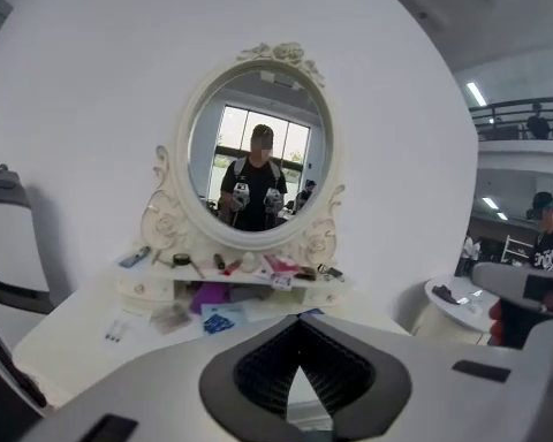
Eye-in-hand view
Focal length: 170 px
The point at (x=184, y=334) sits 31.5 centimetres from the camera.
The point at (x=349, y=82) sits 52.0 centimetres from the camera.
The point at (x=233, y=286) sits 49.9 centimetres from the camera.
The point at (x=325, y=309) sits 49.4 centimetres from the camera.
